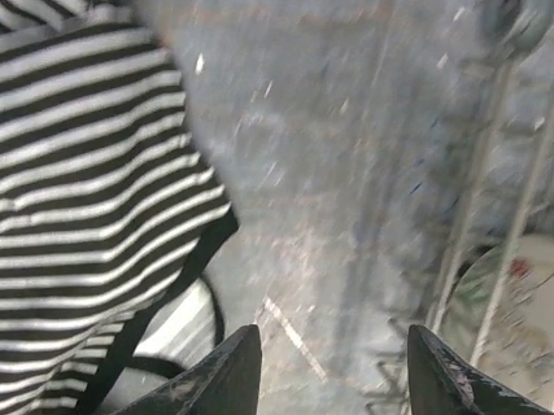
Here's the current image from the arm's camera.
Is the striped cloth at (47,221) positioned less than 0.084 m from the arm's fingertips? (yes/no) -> no
